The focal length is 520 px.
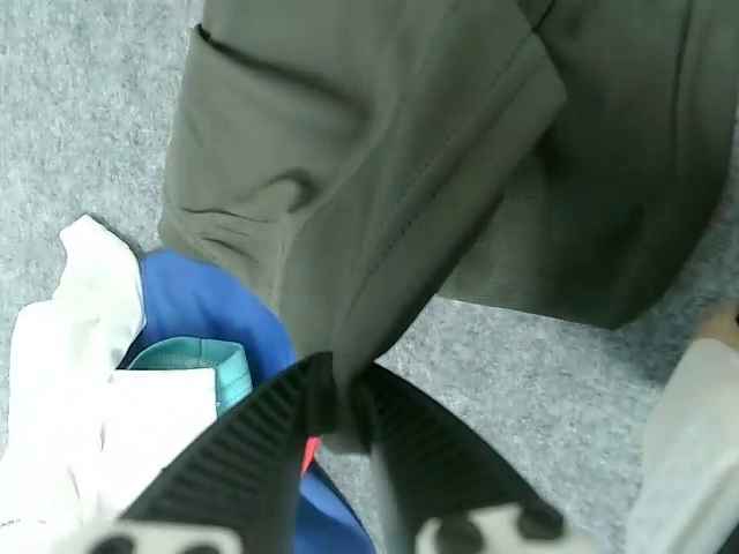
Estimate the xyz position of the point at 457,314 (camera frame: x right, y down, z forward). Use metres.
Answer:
(0.039, 0.016, 0.225)

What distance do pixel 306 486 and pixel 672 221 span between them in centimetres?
20.7

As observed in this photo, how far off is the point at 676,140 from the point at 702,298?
0.056m

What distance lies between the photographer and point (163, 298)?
0.283 meters

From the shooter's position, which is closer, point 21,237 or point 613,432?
point 613,432

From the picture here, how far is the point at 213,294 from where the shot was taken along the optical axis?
0.913 ft

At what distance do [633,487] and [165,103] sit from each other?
0.279 m

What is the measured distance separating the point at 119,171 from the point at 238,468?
25.9 cm

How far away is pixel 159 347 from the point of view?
0.270m

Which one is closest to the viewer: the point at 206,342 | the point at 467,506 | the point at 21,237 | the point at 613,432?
the point at 467,506

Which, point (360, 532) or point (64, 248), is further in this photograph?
point (64, 248)

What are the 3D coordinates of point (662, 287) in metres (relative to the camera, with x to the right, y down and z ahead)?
(0.105, 0.003, 0.186)

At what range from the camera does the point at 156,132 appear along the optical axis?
279 mm

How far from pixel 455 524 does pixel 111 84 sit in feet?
0.971

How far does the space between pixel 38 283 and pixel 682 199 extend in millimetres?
383

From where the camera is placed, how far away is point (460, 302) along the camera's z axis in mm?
224

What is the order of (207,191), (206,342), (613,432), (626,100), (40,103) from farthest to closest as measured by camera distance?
1. (40,103)
2. (206,342)
3. (207,191)
4. (613,432)
5. (626,100)

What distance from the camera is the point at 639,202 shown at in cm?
17.4

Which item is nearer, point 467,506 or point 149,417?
point 467,506

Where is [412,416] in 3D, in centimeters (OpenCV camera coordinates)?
(0.9, 2.8, 10.4)

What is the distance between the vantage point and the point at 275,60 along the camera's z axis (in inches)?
8.28

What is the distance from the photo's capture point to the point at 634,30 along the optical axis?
0.534 feet

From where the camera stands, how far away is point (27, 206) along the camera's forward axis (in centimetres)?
34.8
